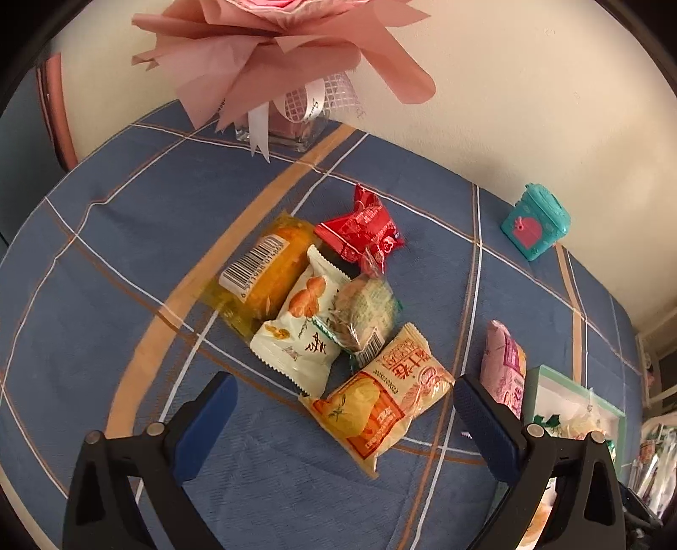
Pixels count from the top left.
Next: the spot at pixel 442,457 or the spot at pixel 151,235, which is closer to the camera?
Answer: The spot at pixel 442,457
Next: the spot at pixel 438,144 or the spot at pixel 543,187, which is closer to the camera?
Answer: The spot at pixel 543,187
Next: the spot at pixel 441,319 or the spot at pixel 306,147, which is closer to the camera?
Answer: The spot at pixel 441,319
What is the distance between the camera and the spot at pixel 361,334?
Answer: 16.4 cm
